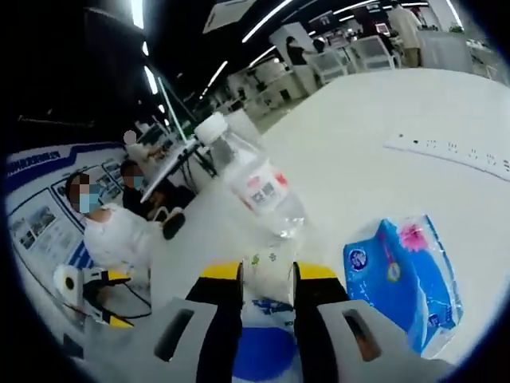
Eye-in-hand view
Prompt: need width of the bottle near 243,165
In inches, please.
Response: 1.9

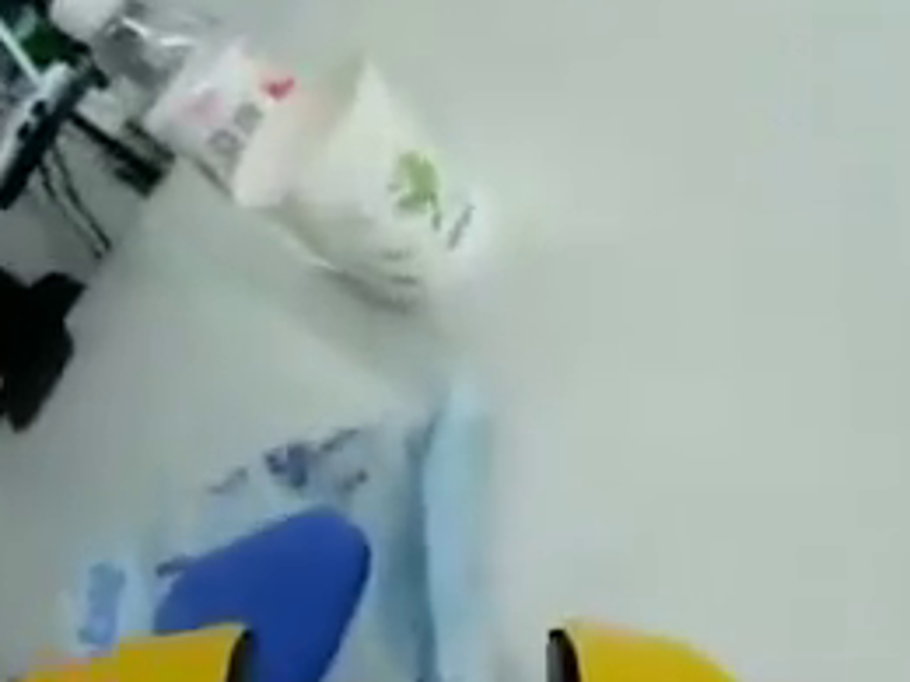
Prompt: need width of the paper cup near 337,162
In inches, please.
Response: 2.3

